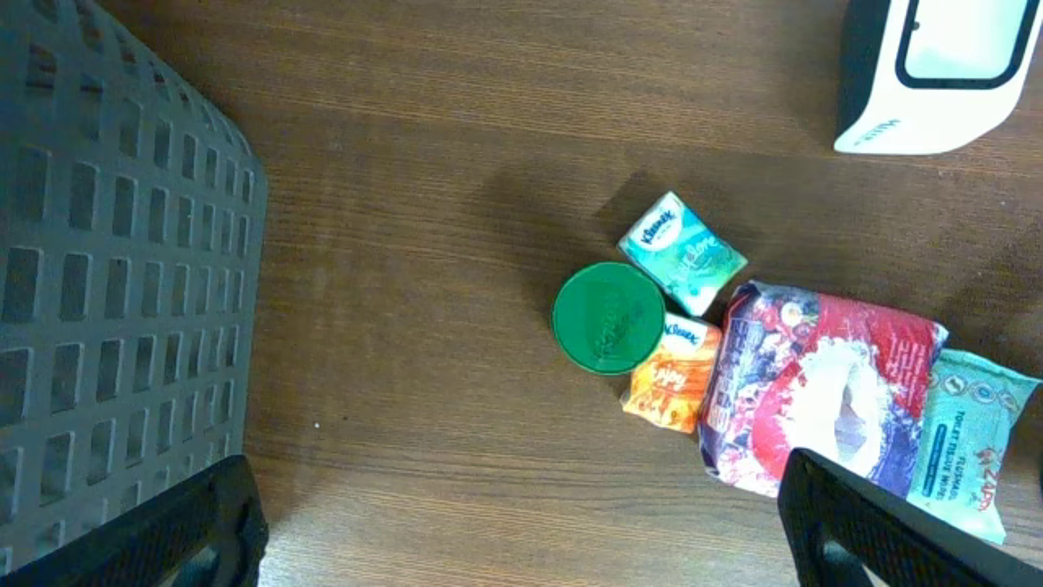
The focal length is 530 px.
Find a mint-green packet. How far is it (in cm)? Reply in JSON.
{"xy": [672, 245], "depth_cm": 36.1}
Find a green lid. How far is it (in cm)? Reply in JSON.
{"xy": [610, 312], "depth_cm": 31.0}
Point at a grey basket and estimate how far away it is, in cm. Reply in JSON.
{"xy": [136, 185], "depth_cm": 24.2}
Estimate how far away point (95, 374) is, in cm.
22.8
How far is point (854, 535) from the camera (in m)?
0.075
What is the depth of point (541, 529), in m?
0.392
